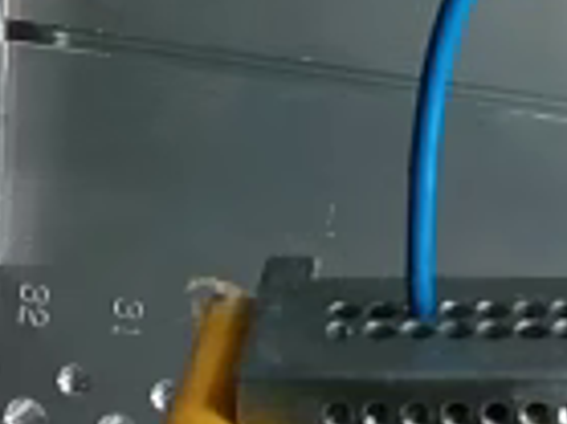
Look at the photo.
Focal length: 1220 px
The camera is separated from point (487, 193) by 22.7 cm.
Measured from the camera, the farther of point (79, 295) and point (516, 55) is point (79, 295).
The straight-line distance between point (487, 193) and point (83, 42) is 8.3 cm.
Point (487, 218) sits 22.8 cm from the camera.
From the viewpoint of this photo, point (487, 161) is 22.6 cm away.
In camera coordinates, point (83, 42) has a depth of 24.3 cm.
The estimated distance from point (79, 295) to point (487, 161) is 8.8 cm.
